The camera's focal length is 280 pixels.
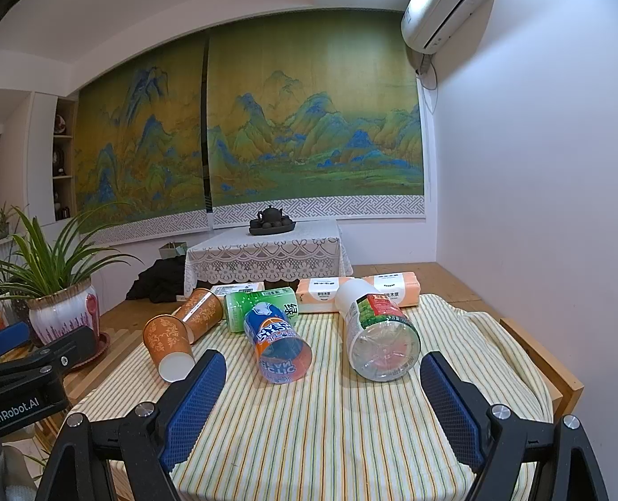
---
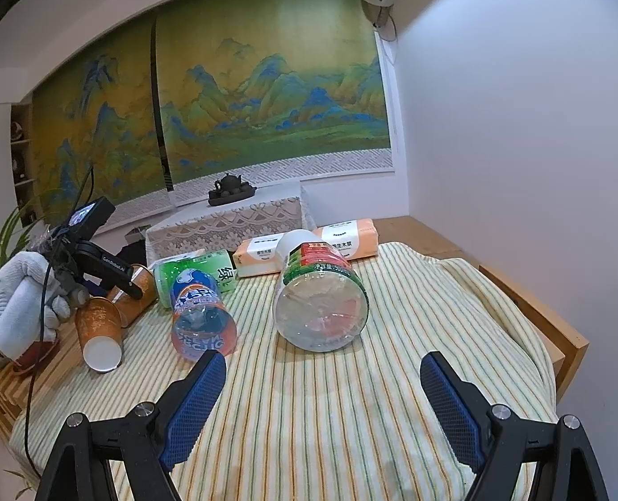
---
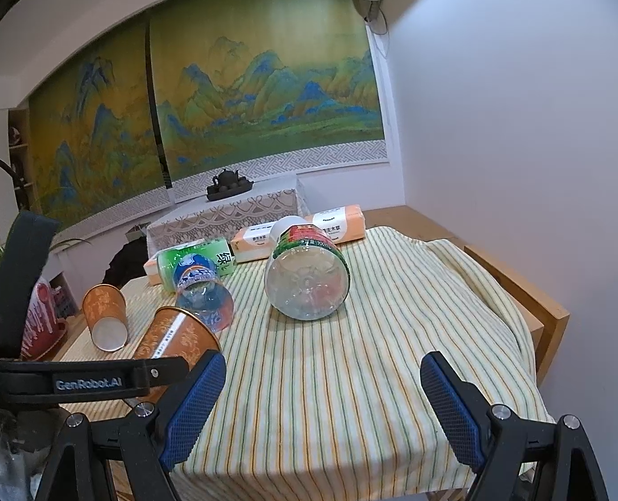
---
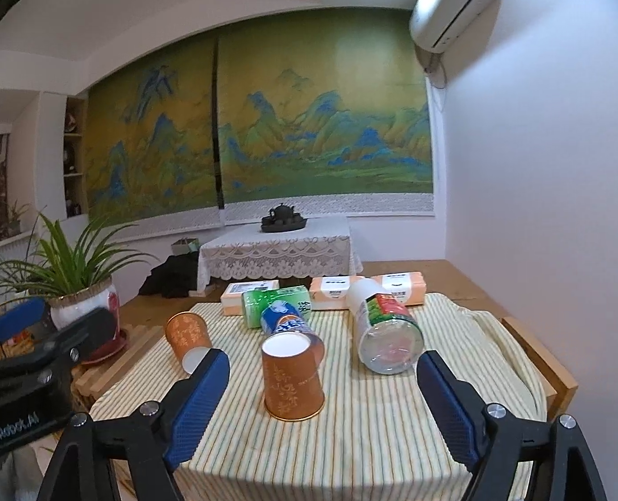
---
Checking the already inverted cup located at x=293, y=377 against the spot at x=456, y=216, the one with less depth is the already inverted cup located at x=293, y=377.
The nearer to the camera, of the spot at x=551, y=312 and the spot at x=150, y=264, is the spot at x=551, y=312.
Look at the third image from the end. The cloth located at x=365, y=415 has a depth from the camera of 0.6 feet.
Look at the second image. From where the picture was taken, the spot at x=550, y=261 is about 2.0 feet away.
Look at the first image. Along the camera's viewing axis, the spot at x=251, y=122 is 5.6 feet out.
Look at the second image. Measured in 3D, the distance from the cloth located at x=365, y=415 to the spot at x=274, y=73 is 6.1 feet.
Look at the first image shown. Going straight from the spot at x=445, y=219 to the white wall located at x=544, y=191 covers 3.1 feet.
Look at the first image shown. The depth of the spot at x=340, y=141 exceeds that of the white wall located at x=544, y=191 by 3.4 feet.
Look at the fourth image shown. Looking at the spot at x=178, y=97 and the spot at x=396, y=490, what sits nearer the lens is the spot at x=396, y=490.
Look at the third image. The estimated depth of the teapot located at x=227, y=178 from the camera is 4.4 feet.
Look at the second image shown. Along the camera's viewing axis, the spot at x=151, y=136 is 5.1 feet out.
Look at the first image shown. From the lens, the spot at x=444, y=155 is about 5.1 feet away.
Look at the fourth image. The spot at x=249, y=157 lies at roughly 6.0 feet from the camera.
